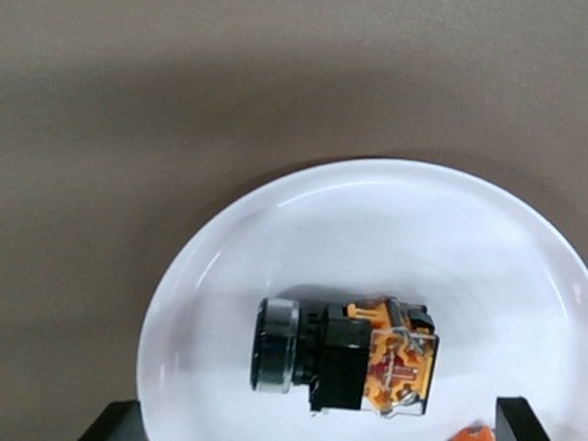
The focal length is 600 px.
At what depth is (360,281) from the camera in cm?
23.8

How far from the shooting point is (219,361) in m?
0.250

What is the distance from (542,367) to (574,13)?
0.142m

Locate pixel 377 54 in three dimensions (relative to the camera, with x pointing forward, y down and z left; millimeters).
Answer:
(213, -60, -30)

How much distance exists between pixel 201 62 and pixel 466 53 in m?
0.097

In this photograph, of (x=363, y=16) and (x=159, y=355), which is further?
(x=159, y=355)

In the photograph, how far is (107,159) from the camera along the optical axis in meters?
0.234

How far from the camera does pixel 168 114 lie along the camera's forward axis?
22.6 cm

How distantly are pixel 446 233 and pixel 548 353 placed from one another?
6.9cm

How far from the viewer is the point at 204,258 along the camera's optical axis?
0.233 meters

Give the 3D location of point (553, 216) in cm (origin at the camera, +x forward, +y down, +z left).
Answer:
(22.6, -0.1, -10.2)

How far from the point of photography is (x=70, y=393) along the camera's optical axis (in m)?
0.266

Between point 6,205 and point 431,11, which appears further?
point 6,205

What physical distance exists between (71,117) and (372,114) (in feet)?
0.367

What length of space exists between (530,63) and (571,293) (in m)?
0.091

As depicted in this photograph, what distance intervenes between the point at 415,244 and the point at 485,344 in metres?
0.053

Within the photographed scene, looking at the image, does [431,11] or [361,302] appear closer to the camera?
[431,11]

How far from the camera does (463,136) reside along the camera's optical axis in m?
0.220

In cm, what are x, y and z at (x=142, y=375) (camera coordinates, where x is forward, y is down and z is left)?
(24.2, 6.0, 5.8)

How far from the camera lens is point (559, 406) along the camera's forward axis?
24.2 cm

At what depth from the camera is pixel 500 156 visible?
0.221 metres
